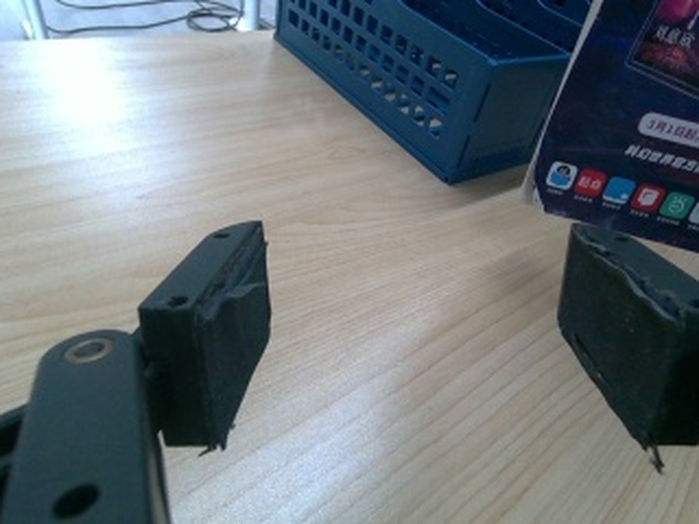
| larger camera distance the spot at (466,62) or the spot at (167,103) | the spot at (167,103) |
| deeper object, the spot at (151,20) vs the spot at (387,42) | the spot at (151,20) |
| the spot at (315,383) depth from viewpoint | 8.0 in |
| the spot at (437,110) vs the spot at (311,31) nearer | the spot at (437,110) |
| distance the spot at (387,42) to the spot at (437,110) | 2.7 in |
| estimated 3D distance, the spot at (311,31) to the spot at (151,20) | 73.0 in |
